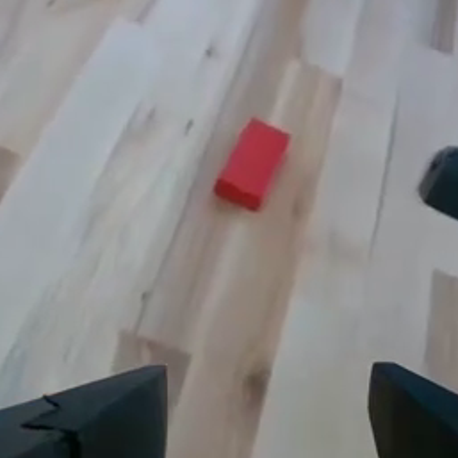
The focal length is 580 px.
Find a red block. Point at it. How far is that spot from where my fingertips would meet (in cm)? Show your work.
Where the fingertips would meet: pixel (269, 392), depth ≈ 11.0 cm
Red block: pixel (255, 163), depth ≈ 36.3 cm
Ahead = object depth − fingertip depth = 36.3 − 11.0 = 25.3 cm
Right of the fingertips ≈ 1.5 cm
Down from the fingertips ≈ -10.0 cm
Straight-line distance = √(ahead² + right² + down²) = √(25.3² + 1.5² + (-10.0)²) = 27.2 cm
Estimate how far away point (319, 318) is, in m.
0.337
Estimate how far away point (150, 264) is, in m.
0.327
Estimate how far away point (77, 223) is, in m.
0.328
